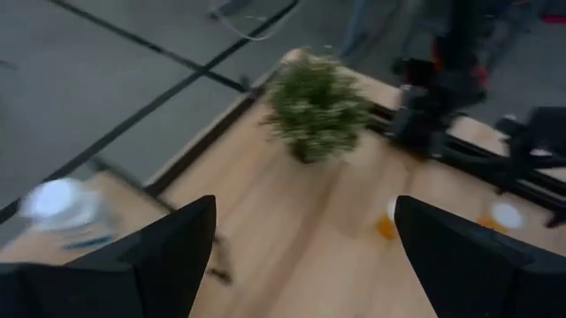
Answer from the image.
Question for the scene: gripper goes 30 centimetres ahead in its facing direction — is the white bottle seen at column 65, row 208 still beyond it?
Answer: No
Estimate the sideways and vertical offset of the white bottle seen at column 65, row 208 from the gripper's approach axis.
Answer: 20 centimetres left, then 7 centimetres down
